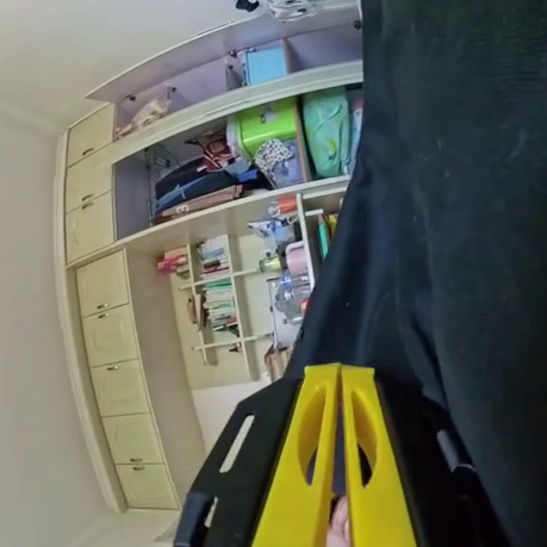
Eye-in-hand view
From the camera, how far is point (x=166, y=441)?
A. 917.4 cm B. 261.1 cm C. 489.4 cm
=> B
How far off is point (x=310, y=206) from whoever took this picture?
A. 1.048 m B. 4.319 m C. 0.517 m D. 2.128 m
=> D
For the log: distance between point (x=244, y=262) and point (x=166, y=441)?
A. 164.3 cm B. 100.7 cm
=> A
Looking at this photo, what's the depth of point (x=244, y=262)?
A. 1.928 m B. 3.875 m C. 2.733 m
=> C
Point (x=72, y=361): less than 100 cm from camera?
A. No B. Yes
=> A
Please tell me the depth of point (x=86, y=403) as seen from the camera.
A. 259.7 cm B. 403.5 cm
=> A
